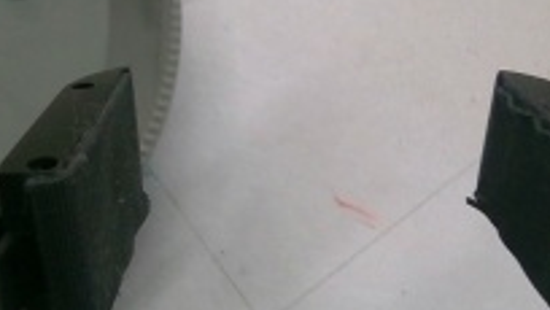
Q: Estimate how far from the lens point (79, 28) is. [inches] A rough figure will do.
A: 7 inches
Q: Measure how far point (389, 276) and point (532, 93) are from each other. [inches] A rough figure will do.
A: 3 inches
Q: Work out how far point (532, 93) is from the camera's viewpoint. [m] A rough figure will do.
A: 0.10 meters
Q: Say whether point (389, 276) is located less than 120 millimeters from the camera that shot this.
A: No
